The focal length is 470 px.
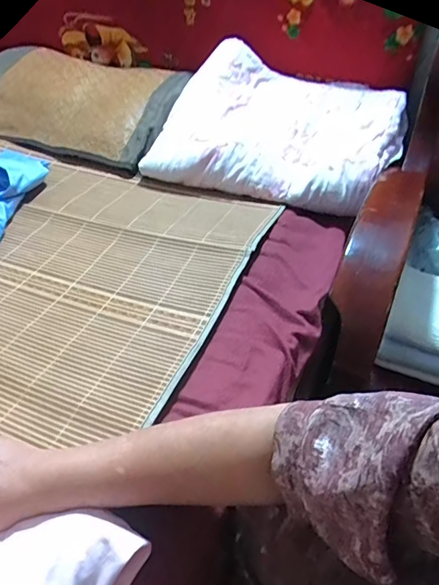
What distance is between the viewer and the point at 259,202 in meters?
0.83

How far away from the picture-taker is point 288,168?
0.82 metres

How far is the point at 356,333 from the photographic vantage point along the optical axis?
554mm

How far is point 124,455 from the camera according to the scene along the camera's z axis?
389 mm

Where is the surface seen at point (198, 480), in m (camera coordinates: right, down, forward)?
(-0.017, 0.150, 0.373)

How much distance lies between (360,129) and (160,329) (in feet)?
1.90

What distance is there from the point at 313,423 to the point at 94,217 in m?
0.60

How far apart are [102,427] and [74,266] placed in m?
0.30

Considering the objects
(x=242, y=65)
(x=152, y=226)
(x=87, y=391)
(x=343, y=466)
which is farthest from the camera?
(x=242, y=65)

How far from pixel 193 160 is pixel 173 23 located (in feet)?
1.58

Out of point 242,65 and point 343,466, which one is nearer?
point 343,466

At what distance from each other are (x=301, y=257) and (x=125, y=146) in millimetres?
468

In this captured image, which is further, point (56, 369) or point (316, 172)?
point (316, 172)

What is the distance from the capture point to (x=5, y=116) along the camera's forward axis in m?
1.08

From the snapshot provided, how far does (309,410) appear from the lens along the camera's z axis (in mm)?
352

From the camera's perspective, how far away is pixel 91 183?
3.012 feet

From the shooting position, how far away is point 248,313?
624 millimetres

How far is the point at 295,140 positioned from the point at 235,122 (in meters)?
0.12

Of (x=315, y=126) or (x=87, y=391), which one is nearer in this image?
(x=87, y=391)

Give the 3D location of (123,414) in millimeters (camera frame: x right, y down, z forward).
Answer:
(-103, 131, 504)

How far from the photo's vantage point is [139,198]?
87.8cm

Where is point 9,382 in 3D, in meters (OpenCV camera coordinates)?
(-0.244, 0.105, 0.543)

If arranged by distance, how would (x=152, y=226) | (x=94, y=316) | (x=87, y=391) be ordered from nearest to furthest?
(x=87, y=391)
(x=94, y=316)
(x=152, y=226)
